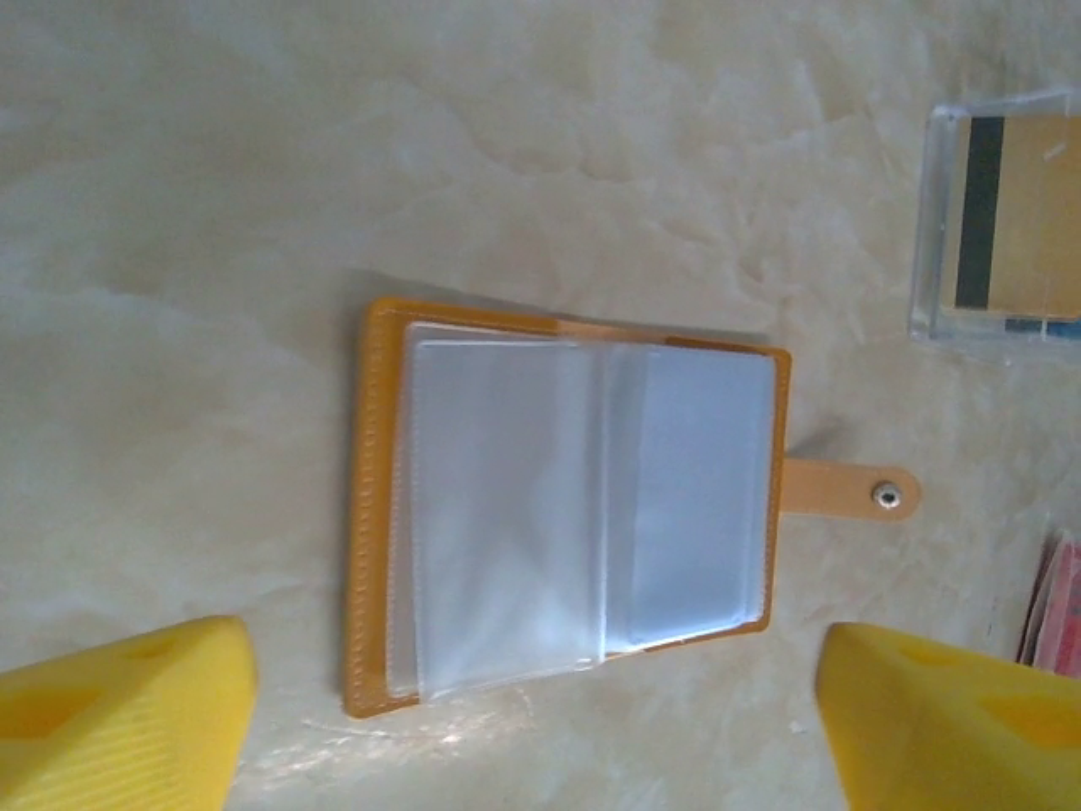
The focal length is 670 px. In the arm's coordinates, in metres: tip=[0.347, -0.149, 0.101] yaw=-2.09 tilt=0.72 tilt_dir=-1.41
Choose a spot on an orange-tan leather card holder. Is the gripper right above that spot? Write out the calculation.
Orange-tan leather card holder: at (566, 526)
Where the gripper would land: (348, 544)
Gap right in the picture ≈ 0.062 m
Gap up in the picture ≈ -0.001 m
Picture right, in the arm's axes = (cos(yaw), sin(yaw)) = (cos(-2.09), sin(-2.09)) = (-0.496, -0.868)
Picture up, in the arm's axes = (-sin(yaw), cos(yaw)) = (0.868, -0.496)
Move = gap right · picture right + gap up · picture up = 0.062 · (-0.496, -0.868) + (-0.001) · (0.868, -0.496) = (-0.032, -0.053) m
Target = tip + move = (0.347, -0.149) + (-0.032, -0.053) = (0.315, -0.202) m
Distance to move = √((-0.032)² + (-0.053)²) = 0.062 m
Lined up (within 0.02 m)? 0.062 ≥ 0.02, so no
